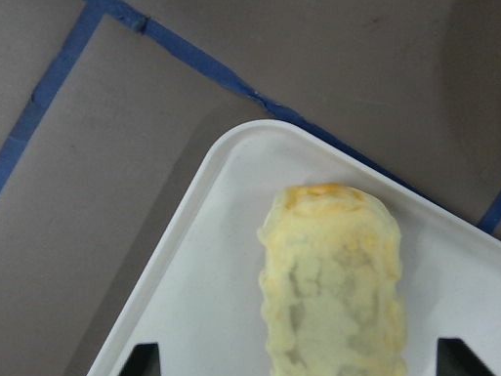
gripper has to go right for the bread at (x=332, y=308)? Yes
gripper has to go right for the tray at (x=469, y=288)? Yes
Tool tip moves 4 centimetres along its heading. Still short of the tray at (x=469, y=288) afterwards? Yes
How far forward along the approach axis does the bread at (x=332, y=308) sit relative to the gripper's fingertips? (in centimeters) 4.6
